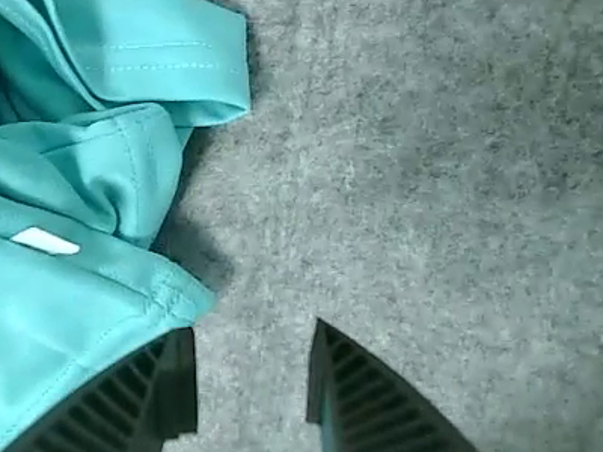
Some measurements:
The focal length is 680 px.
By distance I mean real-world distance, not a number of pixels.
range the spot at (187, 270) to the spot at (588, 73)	14.0 cm
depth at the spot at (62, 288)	18.9 cm
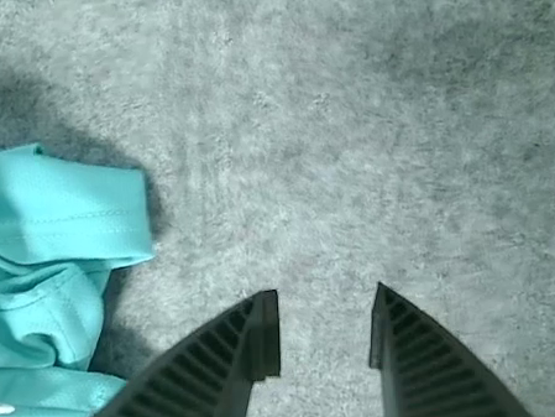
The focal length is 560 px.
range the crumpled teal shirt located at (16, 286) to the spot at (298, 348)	11.0 cm
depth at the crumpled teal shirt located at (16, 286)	20.3 cm
